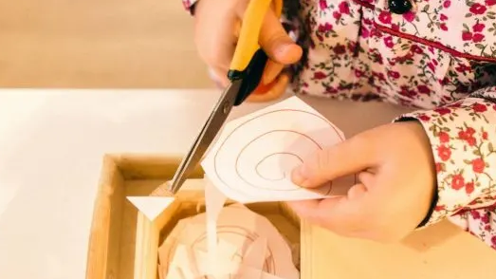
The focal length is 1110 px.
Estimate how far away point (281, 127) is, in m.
0.593
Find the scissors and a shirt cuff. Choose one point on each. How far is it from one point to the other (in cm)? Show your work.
Scissors: pixel (236, 75), depth: about 59.9 cm
Shirt cuff: pixel (470, 156), depth: about 56.4 cm
Difference across the image: about 13.1 cm
Depth difference = 59.9 - 56.4 = 3.5 cm
Straight-line distance = sqrt(difference across the image^2 + depth difference^2) = sqrt(13.1^2 + 3.5^2) = 13.6 cm
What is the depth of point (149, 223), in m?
0.605
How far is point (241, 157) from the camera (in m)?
0.586
